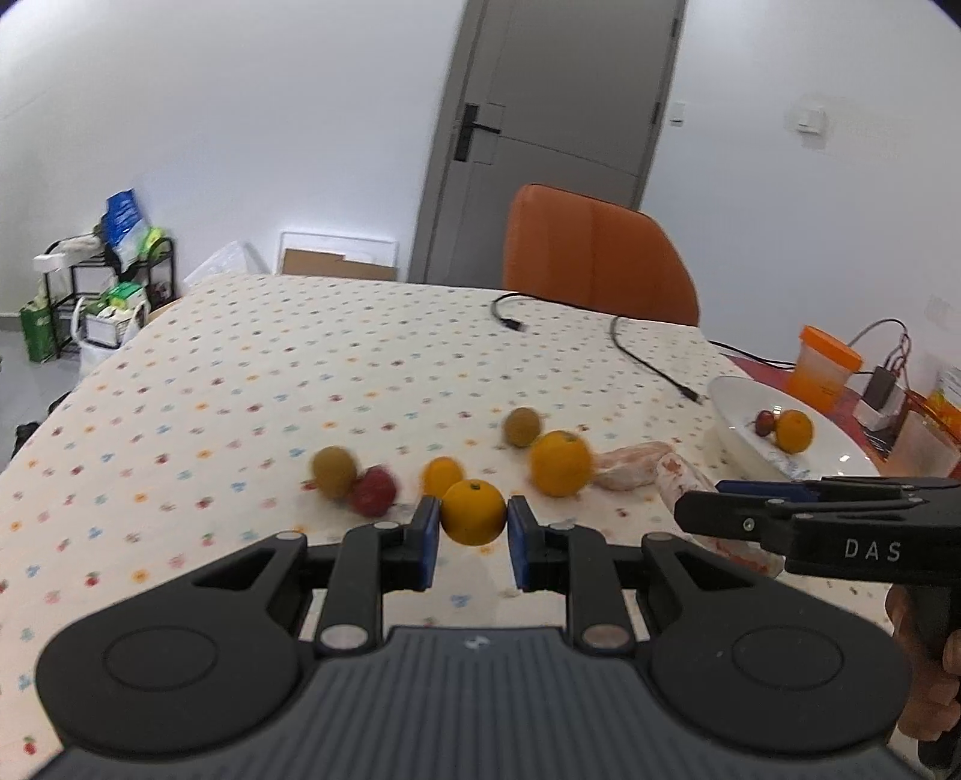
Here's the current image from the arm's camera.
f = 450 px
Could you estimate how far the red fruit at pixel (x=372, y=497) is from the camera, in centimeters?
Looks like 20.4 centimeters.
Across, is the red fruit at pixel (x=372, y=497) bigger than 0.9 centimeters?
Yes.
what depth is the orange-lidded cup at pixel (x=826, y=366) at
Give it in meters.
I'd estimate 0.441 meters.
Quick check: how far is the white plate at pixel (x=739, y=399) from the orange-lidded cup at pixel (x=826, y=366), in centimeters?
My estimate is 19.9 centimeters.
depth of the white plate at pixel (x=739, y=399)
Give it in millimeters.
Somewhere near 386 millimeters.
